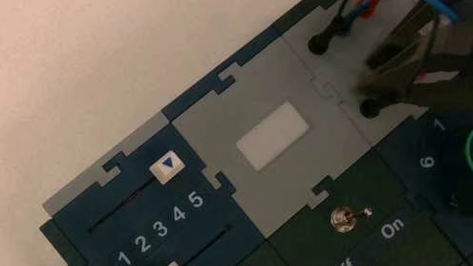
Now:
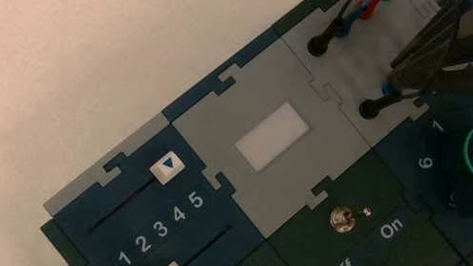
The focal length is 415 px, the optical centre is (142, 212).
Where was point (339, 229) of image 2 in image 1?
[340, 228]
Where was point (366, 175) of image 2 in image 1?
[367, 175]
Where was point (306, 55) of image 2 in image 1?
[306, 53]
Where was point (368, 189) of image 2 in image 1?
[369, 189]
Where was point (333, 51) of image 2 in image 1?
[333, 49]
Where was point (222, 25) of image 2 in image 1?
[222, 23]
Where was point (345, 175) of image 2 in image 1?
[345, 175]
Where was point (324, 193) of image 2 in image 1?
[324, 193]
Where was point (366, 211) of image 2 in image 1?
[367, 211]
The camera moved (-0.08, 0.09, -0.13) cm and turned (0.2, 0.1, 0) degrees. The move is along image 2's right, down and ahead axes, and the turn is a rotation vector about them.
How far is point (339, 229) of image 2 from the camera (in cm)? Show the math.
In image 1: (340, 228)
Lens distortion: small
With the camera's turn undone = (340, 228) rotated by (-0.2, -0.1, 0) degrees = (339, 229)
Disparity in x = 339 - 339 = 0 px, too small to triangulate
Depth ≈ 27.8 cm
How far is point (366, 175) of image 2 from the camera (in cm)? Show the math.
In image 1: (367, 175)
Lens distortion: small
With the camera's turn undone = (367, 175) rotated by (-0.2, -0.1, 0) degrees = (366, 176)
Disparity in y = 176 - 175 = 1 px, too small to triangulate
Depth ≈ 28.2 cm
